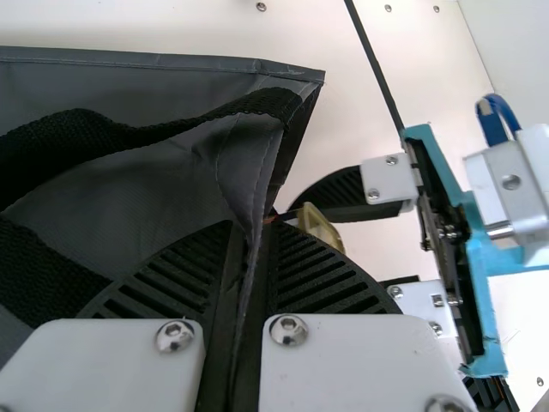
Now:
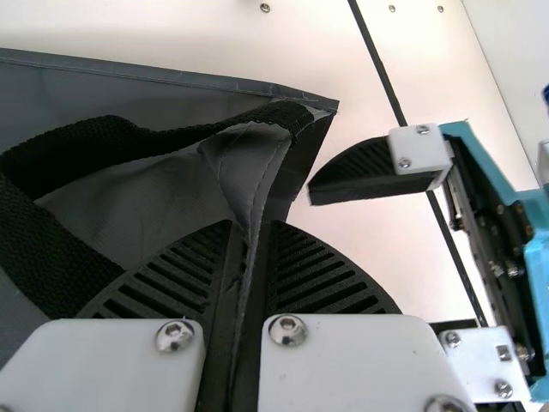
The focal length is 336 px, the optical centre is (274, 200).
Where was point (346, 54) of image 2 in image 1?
[342, 53]
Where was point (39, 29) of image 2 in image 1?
[35, 26]
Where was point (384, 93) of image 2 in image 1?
[380, 92]
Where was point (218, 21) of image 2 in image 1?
[215, 20]
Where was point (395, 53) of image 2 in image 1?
[392, 53]
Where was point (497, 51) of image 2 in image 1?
[491, 52]
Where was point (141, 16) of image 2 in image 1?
[138, 14]
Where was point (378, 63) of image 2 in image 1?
[375, 62]
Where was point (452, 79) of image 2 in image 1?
[447, 79]
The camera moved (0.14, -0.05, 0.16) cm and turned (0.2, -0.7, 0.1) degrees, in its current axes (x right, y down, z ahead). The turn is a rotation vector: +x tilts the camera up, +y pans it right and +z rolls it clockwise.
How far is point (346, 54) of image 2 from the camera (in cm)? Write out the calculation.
Match in image 1: (342, 53)
Lens distortion: small
With the camera's turn undone = (342, 53) rotated by (-0.2, 0.7, -0.1) degrees = (346, 54)
Shift in x = 346 - 346 = 0 px, too small to triangulate
Estimated depth ≈ 48.4 cm
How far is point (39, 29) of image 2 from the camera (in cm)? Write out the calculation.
Match in image 1: (35, 26)
Lens distortion: small
With the camera's turn undone = (35, 26) rotated by (-0.2, 0.7, -0.1) degrees = (41, 29)
Shift in x = 41 - 39 = 2 px, too small to triangulate
Estimated depth ≈ 31.5 cm
